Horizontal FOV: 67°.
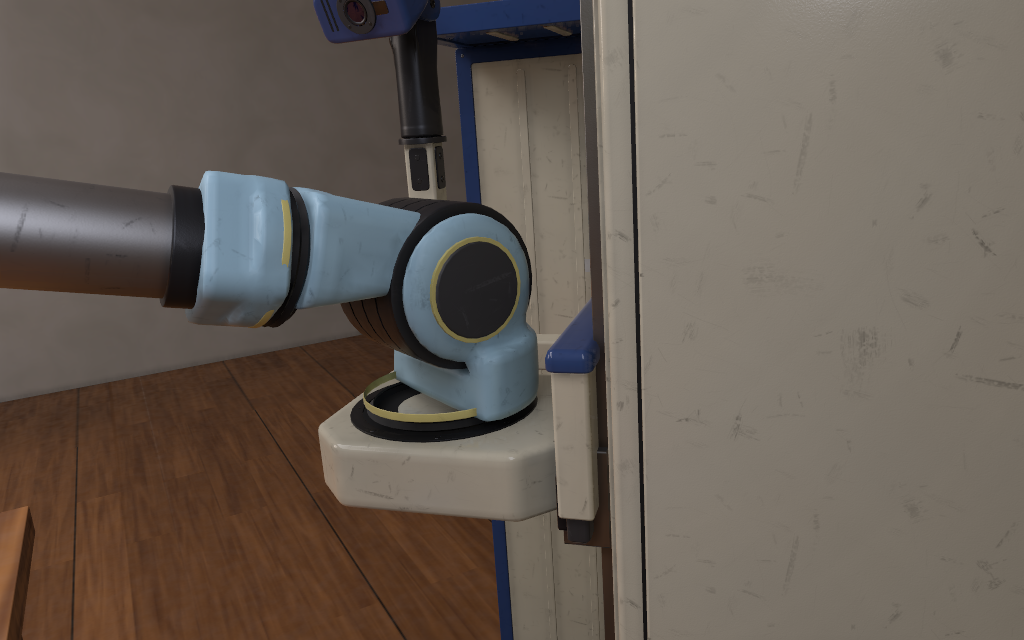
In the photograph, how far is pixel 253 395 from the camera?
13.528ft

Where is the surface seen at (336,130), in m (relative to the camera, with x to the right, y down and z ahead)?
(-1.117, -1.206, 4.881)

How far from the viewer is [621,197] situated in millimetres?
306

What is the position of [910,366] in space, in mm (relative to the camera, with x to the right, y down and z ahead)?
(150, 18, 289)

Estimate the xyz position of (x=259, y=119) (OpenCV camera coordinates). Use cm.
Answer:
(-153.1, -121.5, 464.9)

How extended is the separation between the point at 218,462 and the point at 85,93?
2326mm

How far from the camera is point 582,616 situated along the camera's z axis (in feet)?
4.034

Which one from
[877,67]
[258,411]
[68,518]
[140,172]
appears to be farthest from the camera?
[140,172]

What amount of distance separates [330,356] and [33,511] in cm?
201.0

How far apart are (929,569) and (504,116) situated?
0.861m

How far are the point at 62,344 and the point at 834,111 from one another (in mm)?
4901

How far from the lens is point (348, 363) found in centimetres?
458.7

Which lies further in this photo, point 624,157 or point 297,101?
point 297,101

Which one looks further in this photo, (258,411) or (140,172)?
(140,172)

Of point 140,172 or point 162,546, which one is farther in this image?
point 140,172

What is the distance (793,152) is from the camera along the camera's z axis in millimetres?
282

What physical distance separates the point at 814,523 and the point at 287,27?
16.136ft

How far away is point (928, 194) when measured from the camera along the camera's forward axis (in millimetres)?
273

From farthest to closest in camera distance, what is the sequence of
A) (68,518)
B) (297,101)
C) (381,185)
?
1. (381,185)
2. (297,101)
3. (68,518)

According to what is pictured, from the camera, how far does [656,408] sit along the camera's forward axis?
32.2 cm

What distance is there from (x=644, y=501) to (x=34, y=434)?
13.809 ft

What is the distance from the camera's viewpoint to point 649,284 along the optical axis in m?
0.309

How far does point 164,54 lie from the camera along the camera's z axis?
434.3 centimetres
